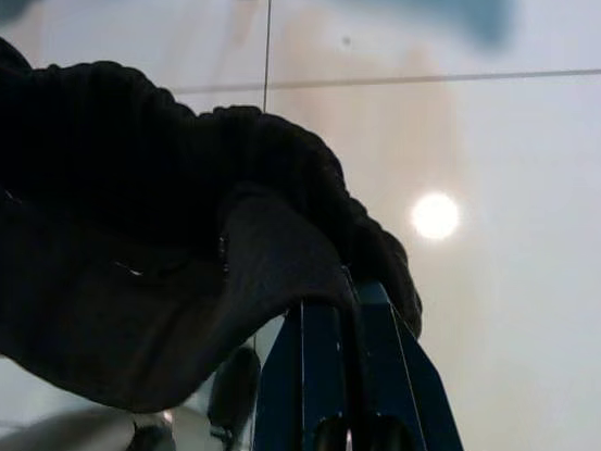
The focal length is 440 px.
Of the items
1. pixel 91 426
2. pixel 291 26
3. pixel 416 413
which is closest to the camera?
pixel 416 413

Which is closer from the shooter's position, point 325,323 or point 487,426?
point 325,323

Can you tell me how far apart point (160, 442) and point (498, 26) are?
76.6 cm

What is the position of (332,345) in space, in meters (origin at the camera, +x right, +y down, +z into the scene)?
(0.005, 0.020, 0.075)

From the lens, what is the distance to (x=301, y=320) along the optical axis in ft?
0.262

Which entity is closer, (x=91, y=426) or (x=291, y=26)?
(x=91, y=426)

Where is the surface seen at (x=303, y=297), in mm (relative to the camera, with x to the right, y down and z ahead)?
(1, 14, 84)

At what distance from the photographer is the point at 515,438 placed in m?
0.626

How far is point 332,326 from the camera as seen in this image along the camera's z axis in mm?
78

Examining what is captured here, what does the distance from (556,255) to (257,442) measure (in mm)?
714

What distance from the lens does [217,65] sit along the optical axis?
78.9 centimetres

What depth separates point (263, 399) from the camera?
0.231 ft

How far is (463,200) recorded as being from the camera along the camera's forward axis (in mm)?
694

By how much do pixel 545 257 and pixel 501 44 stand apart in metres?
0.354

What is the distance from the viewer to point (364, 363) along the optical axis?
0.238 feet

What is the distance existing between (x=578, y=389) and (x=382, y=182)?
41.2 centimetres

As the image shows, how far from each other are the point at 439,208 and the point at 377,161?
0.125 meters

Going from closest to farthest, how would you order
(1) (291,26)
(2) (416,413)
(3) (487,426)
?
1. (2) (416,413)
2. (3) (487,426)
3. (1) (291,26)

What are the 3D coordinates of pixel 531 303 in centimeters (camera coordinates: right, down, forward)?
(34.5, 11.7, 65.5)

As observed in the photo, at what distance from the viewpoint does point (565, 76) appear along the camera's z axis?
2.284ft

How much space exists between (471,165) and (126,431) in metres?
0.602

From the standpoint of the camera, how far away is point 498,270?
670mm

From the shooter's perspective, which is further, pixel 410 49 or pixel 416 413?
pixel 410 49
